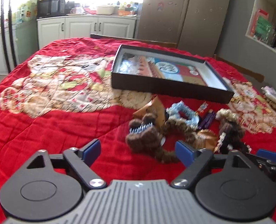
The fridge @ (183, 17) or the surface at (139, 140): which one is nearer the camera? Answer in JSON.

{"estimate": "surface at (139, 140)"}

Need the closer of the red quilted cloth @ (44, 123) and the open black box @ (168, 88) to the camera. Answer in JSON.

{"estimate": "red quilted cloth"}

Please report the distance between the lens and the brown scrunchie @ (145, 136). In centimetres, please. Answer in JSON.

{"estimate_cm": 18.4}

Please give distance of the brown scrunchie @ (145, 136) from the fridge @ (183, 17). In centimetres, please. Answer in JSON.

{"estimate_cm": 143.0}

